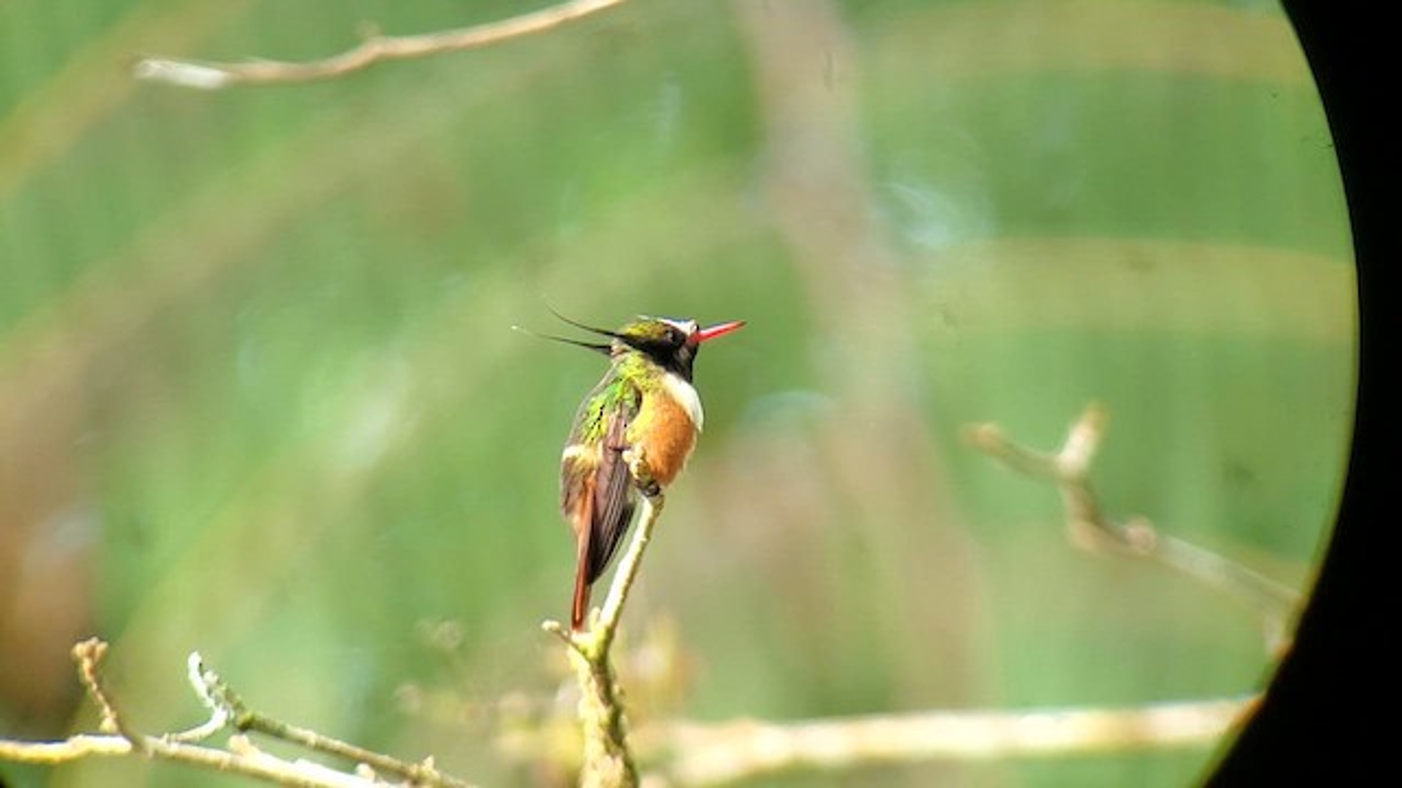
[INFO] the hummingbird camera range: 498 mm
[INFO] measured depth of the spot at pixel x=290, y=526: 497 mm
[INFO] estimated depth of the spot at pixel x=1254, y=554: 511 mm
[INFO] camera depth of the spot at pixel x=415, y=360: 501 mm
[INFO] lens-to-spot at pixel x=1120, y=215 distance: 498 mm
[INFO] straight-line distance the hummingbird near x=629, y=436 to the spot at pixel x=1120, y=215: 112 mm
[INFO] the spot at pixel x=290, y=526–the spot at pixel x=415, y=360 distance: 43 mm
